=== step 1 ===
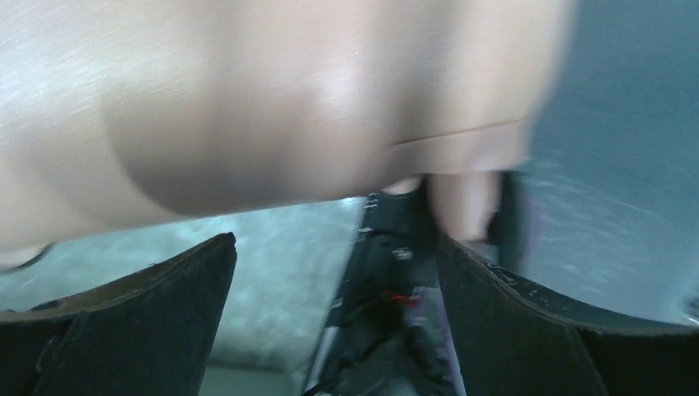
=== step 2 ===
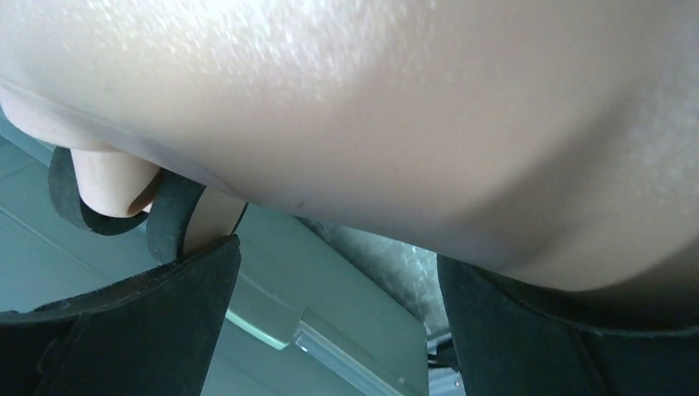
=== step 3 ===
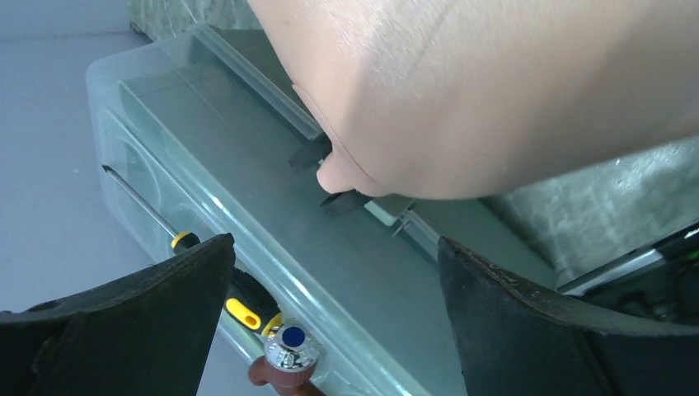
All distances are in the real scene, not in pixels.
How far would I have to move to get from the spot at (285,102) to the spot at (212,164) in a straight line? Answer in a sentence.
The spot at (212,164) lies at a distance from the spot at (285,102) of about 0.081 metres.

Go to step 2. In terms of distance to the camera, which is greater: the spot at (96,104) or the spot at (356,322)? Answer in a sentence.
For the spot at (96,104) versus the spot at (356,322), the deeper object is the spot at (356,322).

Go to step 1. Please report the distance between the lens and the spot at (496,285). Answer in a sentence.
Along the camera's viewing axis, the spot at (496,285) is 0.092 metres out.

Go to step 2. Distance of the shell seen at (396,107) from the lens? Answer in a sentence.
The camera is separated from the shell seen at (396,107) by 0.052 metres.

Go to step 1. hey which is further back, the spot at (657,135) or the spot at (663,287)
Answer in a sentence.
Of the two, the spot at (657,135) and the spot at (663,287), the farther is the spot at (663,287).

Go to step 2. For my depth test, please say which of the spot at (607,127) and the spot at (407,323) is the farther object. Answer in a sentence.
Out of the spot at (607,127) and the spot at (407,323), the one further from the camera is the spot at (407,323).

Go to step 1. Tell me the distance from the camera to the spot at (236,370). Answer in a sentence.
The camera is separated from the spot at (236,370) by 0.361 metres.

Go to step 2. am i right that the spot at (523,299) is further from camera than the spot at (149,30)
Yes.

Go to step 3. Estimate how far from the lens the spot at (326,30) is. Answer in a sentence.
Relative to the camera, the spot at (326,30) sits at a depth of 0.119 metres.

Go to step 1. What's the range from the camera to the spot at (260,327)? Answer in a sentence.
The range from the camera to the spot at (260,327) is 0.364 metres.

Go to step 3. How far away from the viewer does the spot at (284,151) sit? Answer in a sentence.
The image puts the spot at (284,151) at a depth of 0.283 metres.

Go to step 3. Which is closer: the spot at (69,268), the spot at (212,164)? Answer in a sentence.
From the camera's viewpoint, the closer of the spot at (69,268) and the spot at (212,164) is the spot at (212,164).

